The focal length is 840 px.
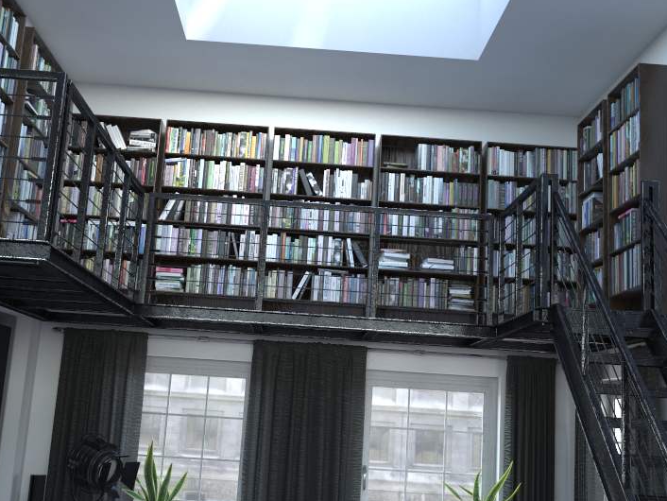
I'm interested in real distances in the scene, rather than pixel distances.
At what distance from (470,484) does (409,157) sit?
2.81 m

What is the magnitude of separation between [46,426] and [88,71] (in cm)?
296

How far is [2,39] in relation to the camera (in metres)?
4.88

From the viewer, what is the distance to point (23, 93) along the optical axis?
5287mm

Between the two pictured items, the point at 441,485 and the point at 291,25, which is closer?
the point at 291,25

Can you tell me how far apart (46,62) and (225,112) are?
1848mm

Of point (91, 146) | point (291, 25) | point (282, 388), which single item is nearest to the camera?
point (91, 146)

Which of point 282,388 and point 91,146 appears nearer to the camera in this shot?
point 91,146

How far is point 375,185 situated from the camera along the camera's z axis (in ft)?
23.8

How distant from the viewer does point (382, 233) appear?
6897mm

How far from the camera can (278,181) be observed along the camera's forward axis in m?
6.94

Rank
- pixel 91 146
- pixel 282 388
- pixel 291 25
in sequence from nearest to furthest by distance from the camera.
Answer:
pixel 91 146
pixel 291 25
pixel 282 388

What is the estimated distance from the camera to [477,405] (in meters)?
7.08

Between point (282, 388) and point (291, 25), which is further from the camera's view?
point (282, 388)

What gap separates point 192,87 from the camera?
23.8 ft

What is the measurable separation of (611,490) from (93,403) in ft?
14.0

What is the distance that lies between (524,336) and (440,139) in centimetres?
189

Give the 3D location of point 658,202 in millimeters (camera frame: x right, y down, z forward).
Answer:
(2001, -294, 5174)

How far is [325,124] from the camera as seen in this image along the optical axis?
24.1 ft

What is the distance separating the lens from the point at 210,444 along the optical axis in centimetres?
691

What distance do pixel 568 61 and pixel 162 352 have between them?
12.9 ft

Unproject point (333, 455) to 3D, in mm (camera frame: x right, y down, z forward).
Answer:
(-4, 1631, 6679)

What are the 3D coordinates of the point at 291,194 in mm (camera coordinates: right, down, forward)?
(-349, -466, 6937)
